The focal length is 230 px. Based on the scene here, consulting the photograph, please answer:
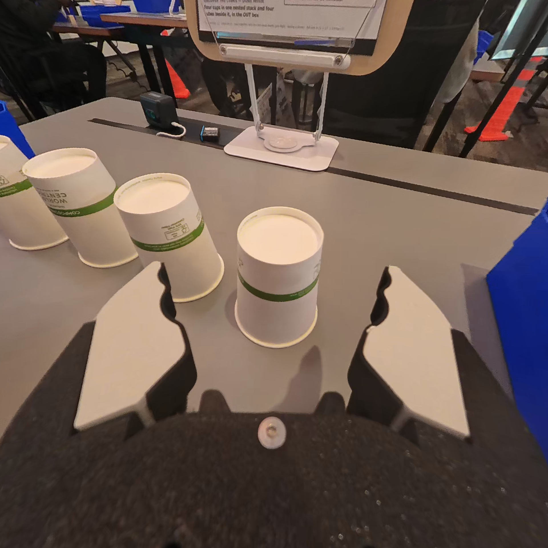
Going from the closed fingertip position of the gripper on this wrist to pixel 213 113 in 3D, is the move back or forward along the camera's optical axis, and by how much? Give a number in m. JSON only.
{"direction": "forward", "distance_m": 2.636}

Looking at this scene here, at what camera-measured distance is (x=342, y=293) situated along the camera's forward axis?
0.269 meters

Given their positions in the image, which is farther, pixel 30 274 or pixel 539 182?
pixel 539 182

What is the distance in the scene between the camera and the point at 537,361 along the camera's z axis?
18.5cm

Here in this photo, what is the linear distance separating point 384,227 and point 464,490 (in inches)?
13.60

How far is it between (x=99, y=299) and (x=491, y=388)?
0.320 m

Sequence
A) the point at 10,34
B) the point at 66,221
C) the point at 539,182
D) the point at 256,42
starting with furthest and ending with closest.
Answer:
the point at 10,34
the point at 539,182
the point at 256,42
the point at 66,221

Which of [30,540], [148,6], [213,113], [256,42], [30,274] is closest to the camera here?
[30,540]

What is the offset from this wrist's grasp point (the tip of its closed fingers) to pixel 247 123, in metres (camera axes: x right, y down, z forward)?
(-0.070, -0.384, 0.456)

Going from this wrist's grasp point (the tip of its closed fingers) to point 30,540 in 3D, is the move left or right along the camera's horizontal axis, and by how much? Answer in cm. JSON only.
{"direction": "left", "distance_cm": 4.1}

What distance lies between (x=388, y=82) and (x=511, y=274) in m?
1.083

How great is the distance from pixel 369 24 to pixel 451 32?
2.589 feet

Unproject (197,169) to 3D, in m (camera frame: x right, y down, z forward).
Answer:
(-0.147, -0.200, 0.442)

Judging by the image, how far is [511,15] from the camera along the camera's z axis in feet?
2.380

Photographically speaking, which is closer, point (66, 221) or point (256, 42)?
point (66, 221)

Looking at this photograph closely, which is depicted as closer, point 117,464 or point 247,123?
point 117,464

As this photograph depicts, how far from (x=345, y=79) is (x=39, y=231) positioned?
47.45 inches

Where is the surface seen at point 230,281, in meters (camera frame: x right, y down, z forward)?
(-0.053, 0.009, 0.277)

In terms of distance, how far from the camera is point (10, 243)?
1.002 feet

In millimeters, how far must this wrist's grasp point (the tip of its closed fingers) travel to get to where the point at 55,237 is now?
333

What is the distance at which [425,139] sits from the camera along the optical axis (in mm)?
2305

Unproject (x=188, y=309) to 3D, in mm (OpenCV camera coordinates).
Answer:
(-93, 39, 252)

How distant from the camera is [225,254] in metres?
0.304

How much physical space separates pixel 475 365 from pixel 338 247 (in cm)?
25.8

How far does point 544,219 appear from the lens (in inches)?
8.43

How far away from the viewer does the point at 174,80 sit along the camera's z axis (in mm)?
2930

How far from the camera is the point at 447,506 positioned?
0.040 meters
